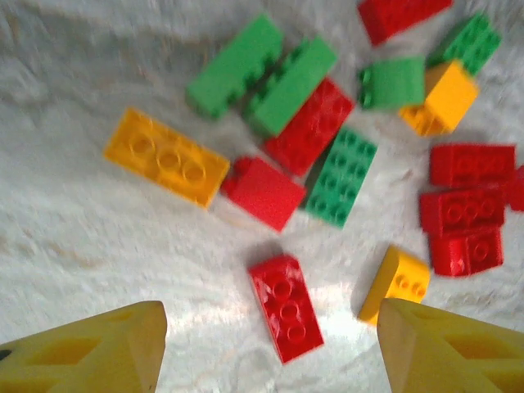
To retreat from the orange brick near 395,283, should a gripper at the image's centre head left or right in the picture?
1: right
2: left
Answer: 2
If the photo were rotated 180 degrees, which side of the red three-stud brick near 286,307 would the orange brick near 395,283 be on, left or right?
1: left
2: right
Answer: 1
